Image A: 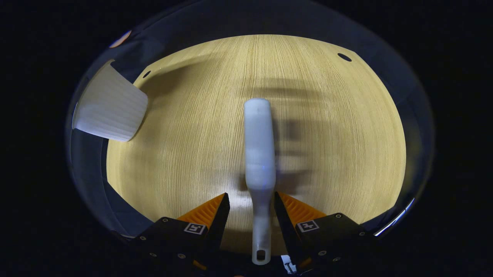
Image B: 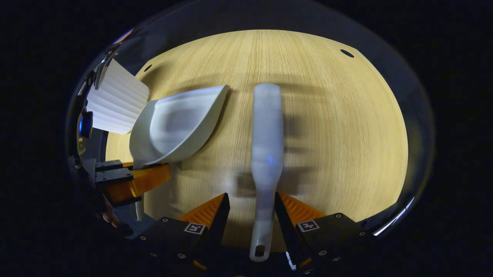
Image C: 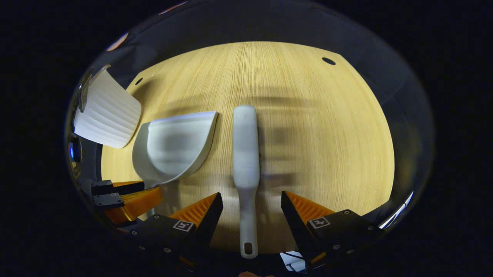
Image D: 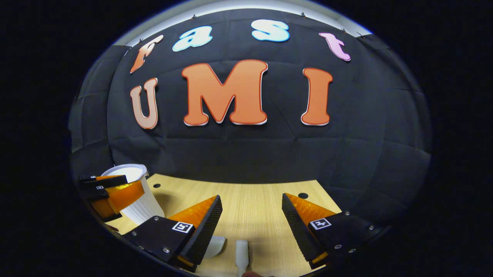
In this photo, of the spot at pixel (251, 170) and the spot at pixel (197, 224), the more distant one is the spot at pixel (251, 170).
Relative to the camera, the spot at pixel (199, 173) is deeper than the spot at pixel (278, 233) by 242 mm.
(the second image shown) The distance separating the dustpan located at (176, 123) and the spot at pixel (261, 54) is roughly 235 mm.
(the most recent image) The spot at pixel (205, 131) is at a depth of 428 mm.
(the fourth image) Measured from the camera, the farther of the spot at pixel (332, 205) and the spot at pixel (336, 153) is the spot at pixel (336, 153).
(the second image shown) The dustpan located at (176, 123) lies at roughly 193 mm from the camera.
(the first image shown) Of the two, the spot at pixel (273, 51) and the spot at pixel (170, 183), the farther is the spot at pixel (273, 51).
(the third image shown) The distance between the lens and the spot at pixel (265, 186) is 163 mm.
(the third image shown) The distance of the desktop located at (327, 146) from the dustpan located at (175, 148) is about 263 mm.
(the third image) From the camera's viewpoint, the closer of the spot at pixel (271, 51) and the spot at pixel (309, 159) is the spot at pixel (309, 159).
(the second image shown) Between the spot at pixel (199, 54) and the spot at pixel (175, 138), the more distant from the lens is the spot at pixel (199, 54).
